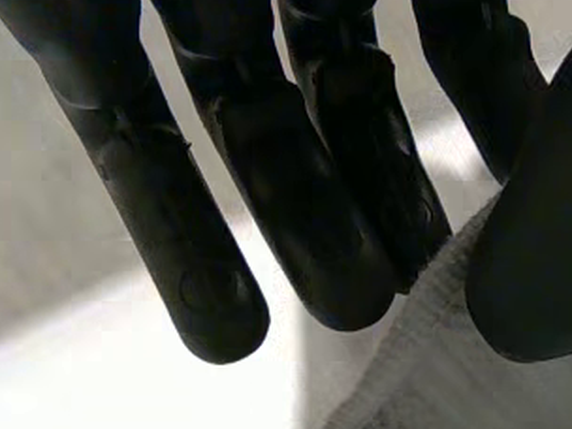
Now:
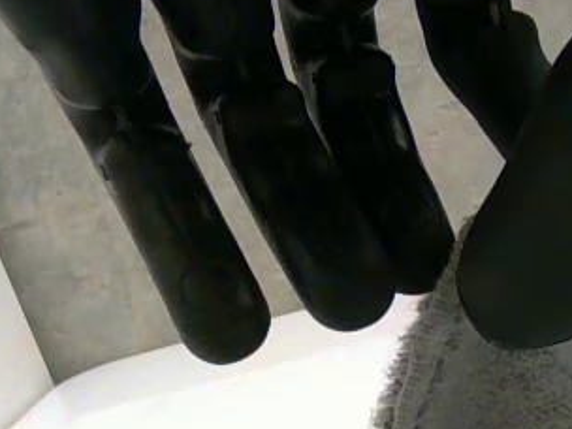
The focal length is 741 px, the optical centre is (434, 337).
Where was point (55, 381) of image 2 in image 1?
out of view
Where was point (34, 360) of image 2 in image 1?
out of view
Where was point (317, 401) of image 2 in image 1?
out of view
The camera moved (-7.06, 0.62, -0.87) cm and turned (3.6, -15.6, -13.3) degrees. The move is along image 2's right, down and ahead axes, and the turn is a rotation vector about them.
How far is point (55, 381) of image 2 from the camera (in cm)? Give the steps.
Match in image 1: out of view, so can't triangulate
Depth ≈ 65.5 cm
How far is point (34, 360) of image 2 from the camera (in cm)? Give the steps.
Match in image 1: out of view, so can't triangulate
Depth ≈ 62.9 cm
